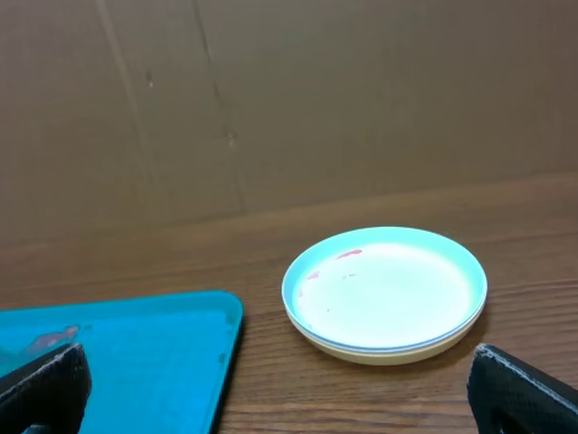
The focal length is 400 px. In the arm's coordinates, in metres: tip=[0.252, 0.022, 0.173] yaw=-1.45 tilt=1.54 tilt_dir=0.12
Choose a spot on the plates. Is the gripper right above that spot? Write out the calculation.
Plates: at (385, 292)
Where the gripper would land: below the picture
Error right in the picture ≈ 0.069 m
Error up in the picture ≈ 0.247 m
Picture right, in the arm's axes = (cos(yaw), sin(yaw)) = (cos(-1.45), sin(-1.45)) = (0.121, -0.993)
Picture up, in the arm's axes = (-sin(yaw), cos(yaw)) = (0.993, 0.121)
Move = error right × picture right + error up × picture up = 0.069 × (0.121, -0.993) + 0.247 × (0.993, 0.121) = (0.254, -0.039) m
New position = tip + move = (0.252, 0.022) + (0.254, -0.039) = (0.506, -0.017) m
Distance to move = √(0.254² + (-0.039)²) = 0.257 m
Lined up (within 0.02 m)? 0.257 ≥ 0.02, so no
